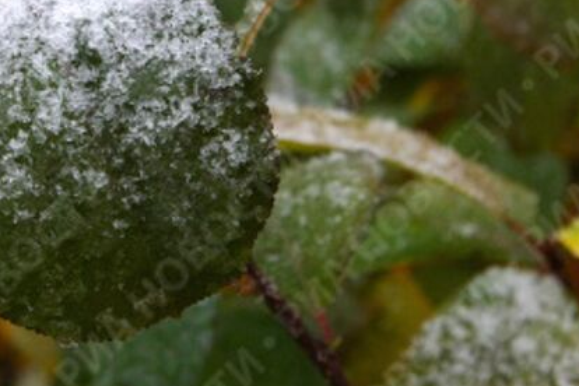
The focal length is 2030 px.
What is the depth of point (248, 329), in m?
0.26
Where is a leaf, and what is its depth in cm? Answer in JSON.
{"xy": [402, 154], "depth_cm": 22.6}
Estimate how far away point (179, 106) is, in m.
0.17
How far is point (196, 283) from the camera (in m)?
0.18
